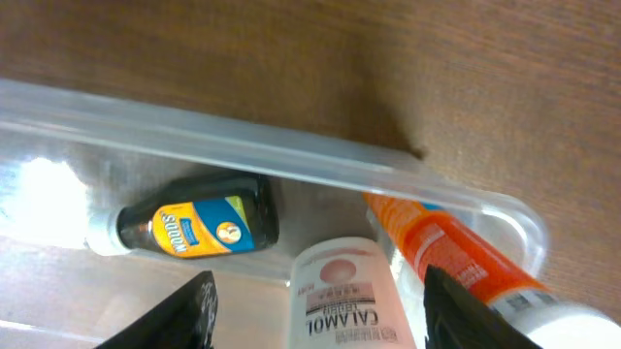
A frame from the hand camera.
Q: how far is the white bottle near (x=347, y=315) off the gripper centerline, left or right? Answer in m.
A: right 0.019
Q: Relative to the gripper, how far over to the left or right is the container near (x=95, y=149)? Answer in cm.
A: left 13.9
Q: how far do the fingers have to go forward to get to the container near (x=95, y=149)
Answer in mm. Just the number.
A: 118
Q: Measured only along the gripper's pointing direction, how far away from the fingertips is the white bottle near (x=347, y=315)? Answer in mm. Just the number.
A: 38
